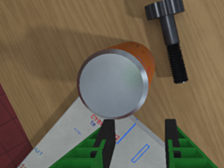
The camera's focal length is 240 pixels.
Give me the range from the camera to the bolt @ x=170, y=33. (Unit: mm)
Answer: 281 mm.
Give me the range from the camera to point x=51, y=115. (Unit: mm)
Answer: 379 mm.
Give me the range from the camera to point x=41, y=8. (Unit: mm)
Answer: 346 mm.
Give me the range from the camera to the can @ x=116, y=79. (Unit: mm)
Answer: 217 mm.
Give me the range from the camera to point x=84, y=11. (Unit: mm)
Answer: 333 mm.
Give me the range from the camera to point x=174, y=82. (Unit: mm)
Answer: 301 mm.
